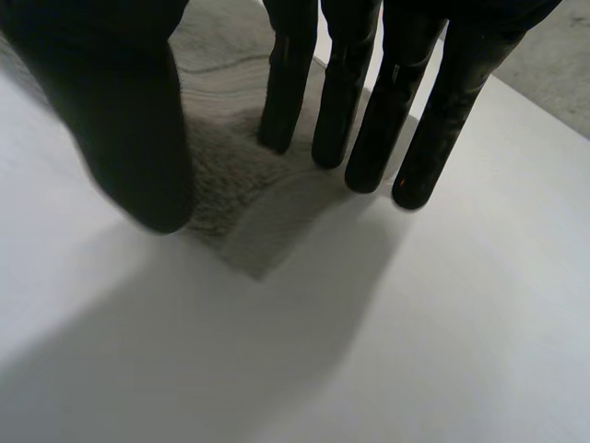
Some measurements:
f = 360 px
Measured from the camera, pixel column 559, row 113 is 542 millimeters away.
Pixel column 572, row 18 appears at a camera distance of 489 millimeters.
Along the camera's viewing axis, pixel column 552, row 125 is 490 millimeters out.
